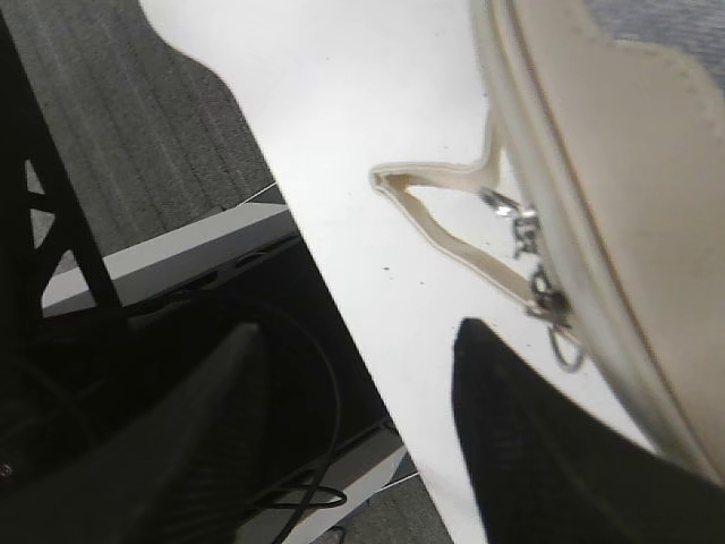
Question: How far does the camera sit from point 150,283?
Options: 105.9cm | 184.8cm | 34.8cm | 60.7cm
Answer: 60.7cm

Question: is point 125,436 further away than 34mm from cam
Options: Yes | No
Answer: Yes

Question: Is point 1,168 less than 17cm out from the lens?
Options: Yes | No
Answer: No

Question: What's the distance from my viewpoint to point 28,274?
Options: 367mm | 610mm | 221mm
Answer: 367mm

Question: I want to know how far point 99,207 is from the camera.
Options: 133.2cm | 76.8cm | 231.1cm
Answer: 133.2cm

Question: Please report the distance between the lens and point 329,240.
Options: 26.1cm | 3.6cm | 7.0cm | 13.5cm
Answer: 26.1cm

